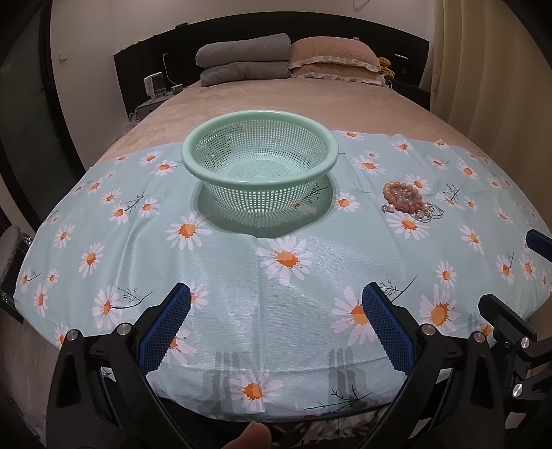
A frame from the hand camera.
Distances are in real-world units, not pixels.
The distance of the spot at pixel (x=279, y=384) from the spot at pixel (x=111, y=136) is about 227.0 centimeters.
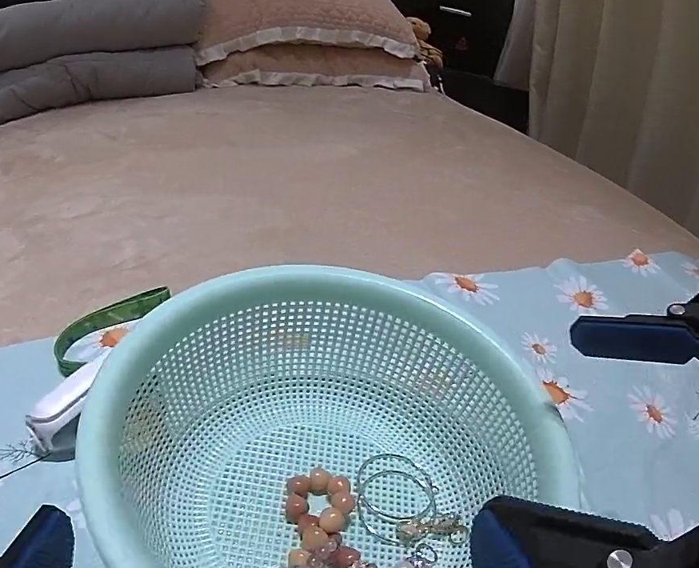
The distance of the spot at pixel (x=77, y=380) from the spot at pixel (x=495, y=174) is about 70.6 centimeters.
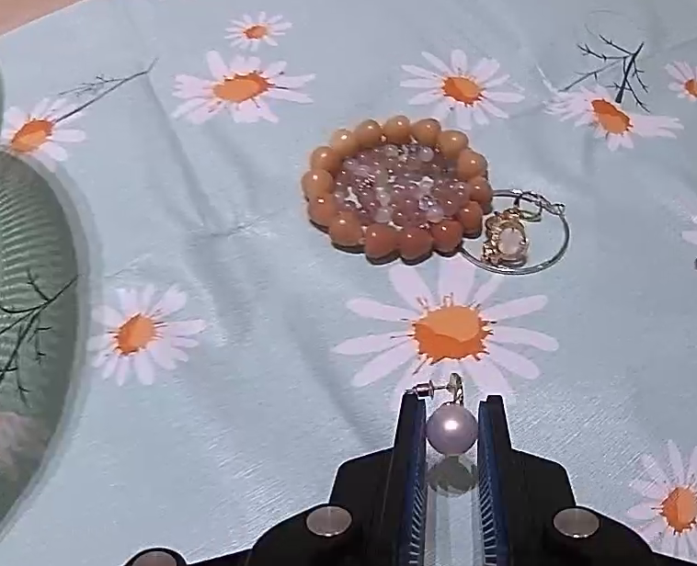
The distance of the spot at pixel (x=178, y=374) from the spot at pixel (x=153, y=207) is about 7.2 centimeters.
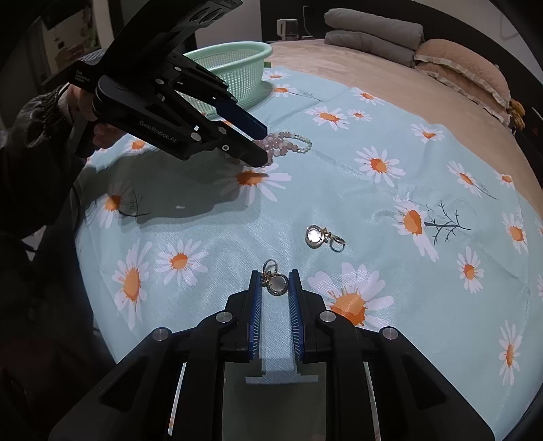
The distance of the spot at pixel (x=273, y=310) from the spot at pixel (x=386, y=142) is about 22.3 centimeters.
